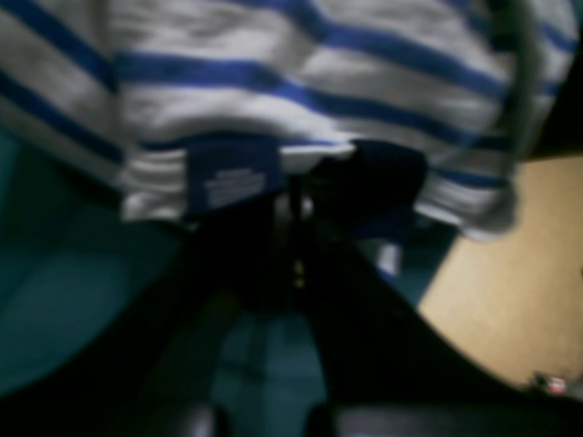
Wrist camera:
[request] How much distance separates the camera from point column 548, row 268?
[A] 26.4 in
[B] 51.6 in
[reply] B
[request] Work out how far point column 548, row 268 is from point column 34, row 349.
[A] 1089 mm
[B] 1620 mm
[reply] B
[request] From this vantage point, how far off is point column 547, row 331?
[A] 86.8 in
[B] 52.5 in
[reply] B
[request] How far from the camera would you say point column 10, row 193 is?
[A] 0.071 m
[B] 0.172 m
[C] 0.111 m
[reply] C
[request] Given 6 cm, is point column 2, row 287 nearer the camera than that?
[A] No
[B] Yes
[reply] A
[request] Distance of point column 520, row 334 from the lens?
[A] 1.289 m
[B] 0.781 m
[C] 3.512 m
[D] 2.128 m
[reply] A
